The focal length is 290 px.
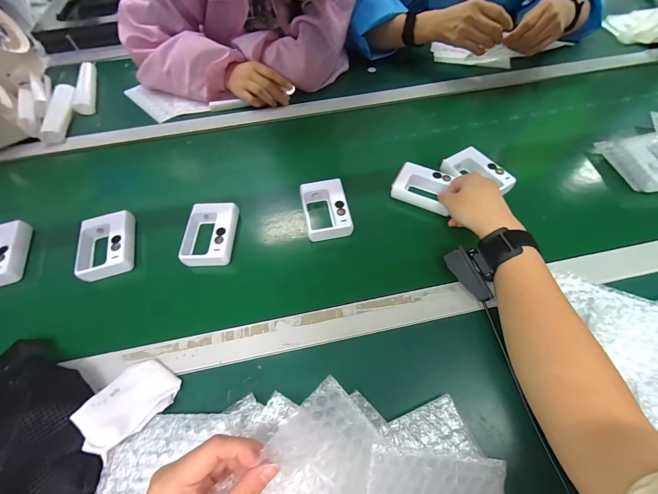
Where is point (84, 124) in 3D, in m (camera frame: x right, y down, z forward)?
(-0.488, -0.243, 0.579)

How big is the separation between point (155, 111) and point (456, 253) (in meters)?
0.631

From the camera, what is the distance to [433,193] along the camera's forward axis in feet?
1.496

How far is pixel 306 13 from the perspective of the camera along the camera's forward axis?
1.811 ft

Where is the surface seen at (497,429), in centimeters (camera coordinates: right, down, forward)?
(17.0, 18.4, 29.3)

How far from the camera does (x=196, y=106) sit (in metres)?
0.593

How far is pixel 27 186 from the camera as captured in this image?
0.648 metres

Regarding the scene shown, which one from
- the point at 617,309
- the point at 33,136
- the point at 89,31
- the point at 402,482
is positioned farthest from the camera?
the point at 89,31

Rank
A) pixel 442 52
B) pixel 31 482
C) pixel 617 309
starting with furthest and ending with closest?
pixel 442 52 > pixel 617 309 > pixel 31 482

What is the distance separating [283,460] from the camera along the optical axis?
0.742 feet

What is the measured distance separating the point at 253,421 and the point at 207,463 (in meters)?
0.076

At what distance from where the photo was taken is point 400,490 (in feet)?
0.748

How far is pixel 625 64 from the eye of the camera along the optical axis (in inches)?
26.20

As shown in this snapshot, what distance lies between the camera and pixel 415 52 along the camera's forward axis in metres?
0.665

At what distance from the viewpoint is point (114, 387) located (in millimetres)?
306

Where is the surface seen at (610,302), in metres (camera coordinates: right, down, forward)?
(0.321, 0.063, 0.331)

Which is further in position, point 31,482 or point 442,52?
point 442,52

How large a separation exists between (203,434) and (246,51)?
0.664 metres

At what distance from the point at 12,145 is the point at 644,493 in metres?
0.916

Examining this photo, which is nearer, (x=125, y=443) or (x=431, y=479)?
(x=431, y=479)

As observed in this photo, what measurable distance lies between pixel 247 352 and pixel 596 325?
15.56 inches

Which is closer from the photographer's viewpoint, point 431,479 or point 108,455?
point 431,479

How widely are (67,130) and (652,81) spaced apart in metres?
1.216
